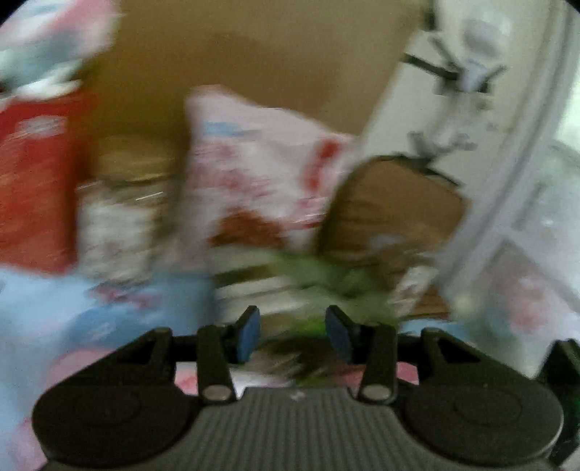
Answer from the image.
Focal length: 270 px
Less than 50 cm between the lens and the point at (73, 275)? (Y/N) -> Y
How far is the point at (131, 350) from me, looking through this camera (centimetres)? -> 7.2 cm
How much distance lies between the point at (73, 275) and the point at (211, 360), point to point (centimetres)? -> 28.8 cm
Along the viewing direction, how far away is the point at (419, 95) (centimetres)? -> 37.3 cm
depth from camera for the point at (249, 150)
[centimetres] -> 29.5 cm
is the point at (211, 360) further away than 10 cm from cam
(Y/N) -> N
